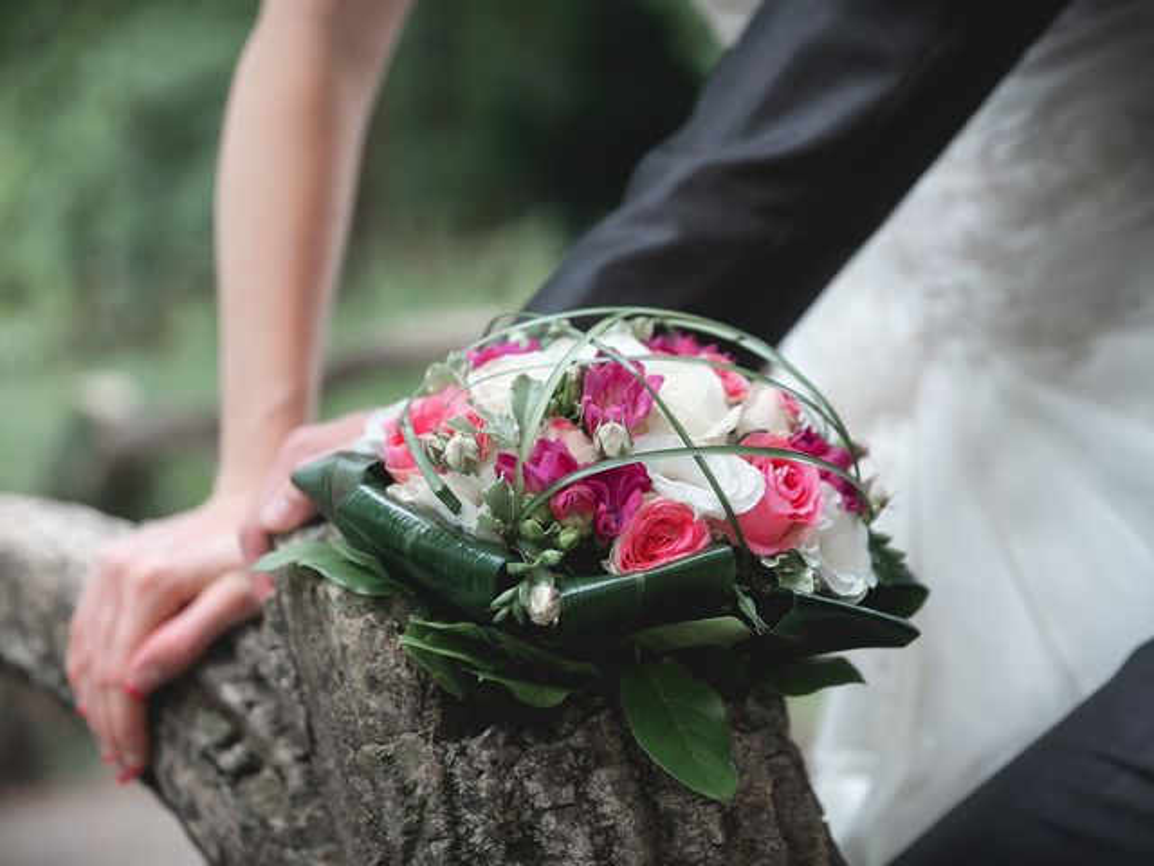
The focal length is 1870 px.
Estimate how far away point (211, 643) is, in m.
1.080
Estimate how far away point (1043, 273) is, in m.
1.160
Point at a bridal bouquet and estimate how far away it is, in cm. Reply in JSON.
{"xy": [619, 529], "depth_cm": 76.8}
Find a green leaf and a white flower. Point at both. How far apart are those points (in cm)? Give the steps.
Green leaf: at (406, 534), depth ≈ 79.0 cm
White flower: at (695, 480), depth ≈ 78.0 cm
Difference across the image ≈ 12.4 cm
Depth difference = 79.0 - 78.0 = 1.0 cm
Distance = √(difference across the image² + depth difference²) = √(12.4² + 1.0²) = 12.4 cm
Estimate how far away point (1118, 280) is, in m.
1.125
